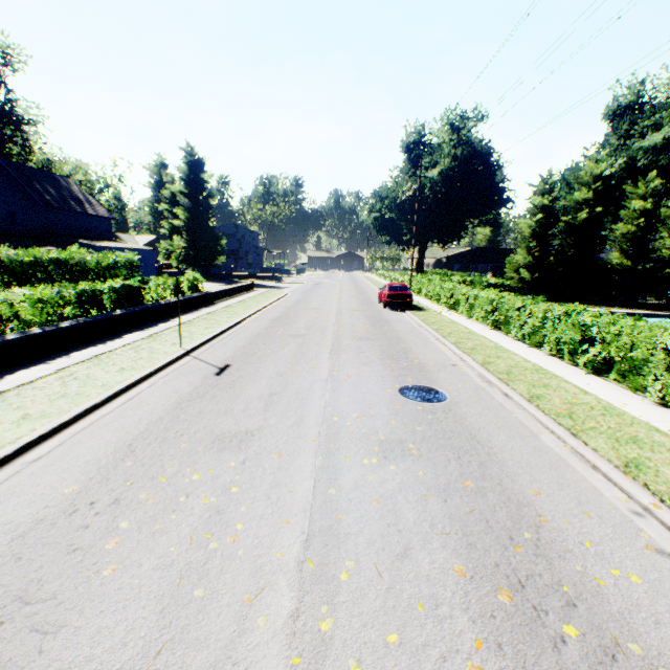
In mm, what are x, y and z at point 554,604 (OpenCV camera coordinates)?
(2006, 2466, 3064)

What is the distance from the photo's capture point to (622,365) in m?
8.66

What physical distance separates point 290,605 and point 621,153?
54.8 meters

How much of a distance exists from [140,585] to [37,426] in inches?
160

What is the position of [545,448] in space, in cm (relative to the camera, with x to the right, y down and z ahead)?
(363, 195, 577)

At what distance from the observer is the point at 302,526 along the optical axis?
3836 mm

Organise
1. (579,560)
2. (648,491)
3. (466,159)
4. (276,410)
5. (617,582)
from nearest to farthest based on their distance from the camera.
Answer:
(617,582), (579,560), (648,491), (276,410), (466,159)

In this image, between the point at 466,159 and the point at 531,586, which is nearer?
the point at 531,586

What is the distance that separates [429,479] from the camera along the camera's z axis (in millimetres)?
4758

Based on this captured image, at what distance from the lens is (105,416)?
623 cm

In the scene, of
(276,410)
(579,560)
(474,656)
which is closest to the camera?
(474,656)

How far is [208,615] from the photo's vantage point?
2.84 meters

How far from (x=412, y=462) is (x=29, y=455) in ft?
18.8

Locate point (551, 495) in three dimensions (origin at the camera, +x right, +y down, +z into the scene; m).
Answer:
(2.94, 2.19, 4.56)

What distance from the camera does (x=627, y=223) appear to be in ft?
106

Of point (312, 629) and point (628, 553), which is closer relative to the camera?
point (312, 629)

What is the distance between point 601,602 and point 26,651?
484cm

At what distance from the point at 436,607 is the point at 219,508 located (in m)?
2.56

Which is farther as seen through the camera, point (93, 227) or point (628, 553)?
point (93, 227)

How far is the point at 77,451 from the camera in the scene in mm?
5090

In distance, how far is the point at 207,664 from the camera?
2500mm

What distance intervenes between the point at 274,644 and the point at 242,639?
0.27 metres

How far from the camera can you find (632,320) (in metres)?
9.22
